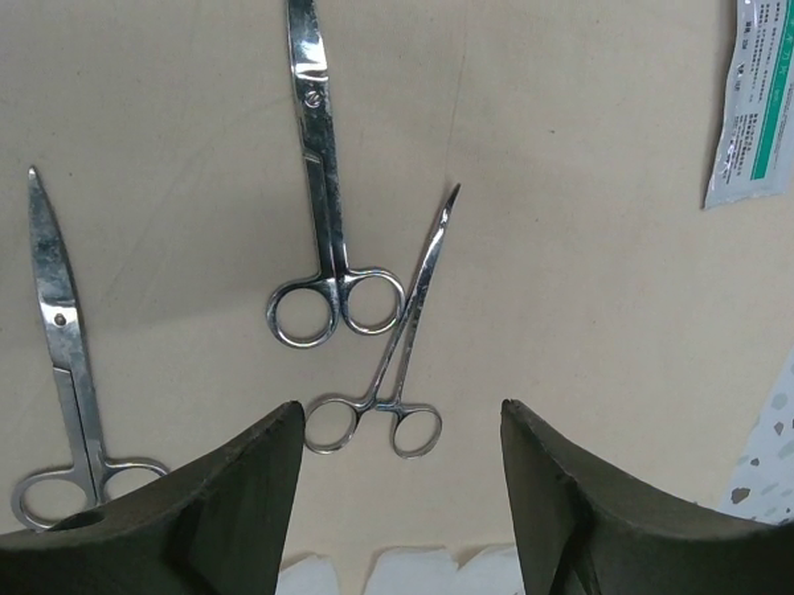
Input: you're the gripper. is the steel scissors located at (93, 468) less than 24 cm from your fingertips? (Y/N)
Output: Y.
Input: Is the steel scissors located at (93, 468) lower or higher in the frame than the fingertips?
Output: Lower.
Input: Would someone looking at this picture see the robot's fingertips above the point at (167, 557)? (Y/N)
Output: Y.
